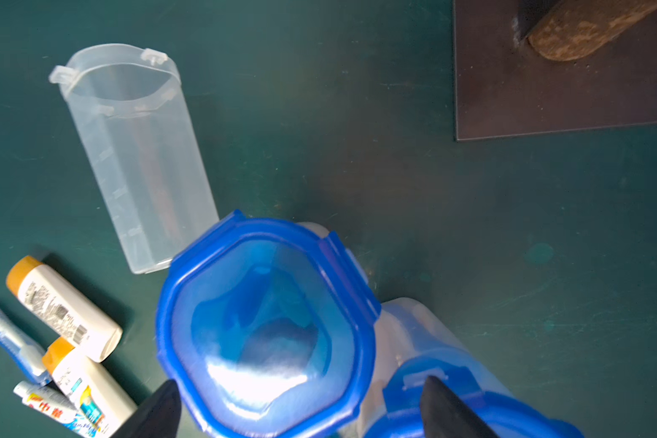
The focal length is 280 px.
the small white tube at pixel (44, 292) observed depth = 0.266 m
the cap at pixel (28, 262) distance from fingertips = 0.314 m
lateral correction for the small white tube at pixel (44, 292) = left
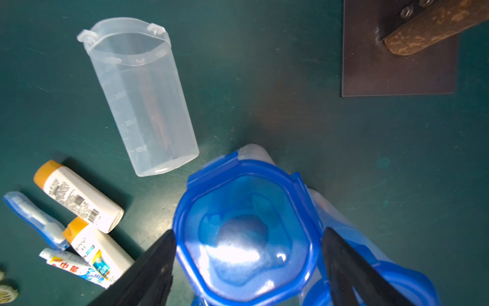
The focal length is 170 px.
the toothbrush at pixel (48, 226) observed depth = 0.249 m
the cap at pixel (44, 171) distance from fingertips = 0.302 m
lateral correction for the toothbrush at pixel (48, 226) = left
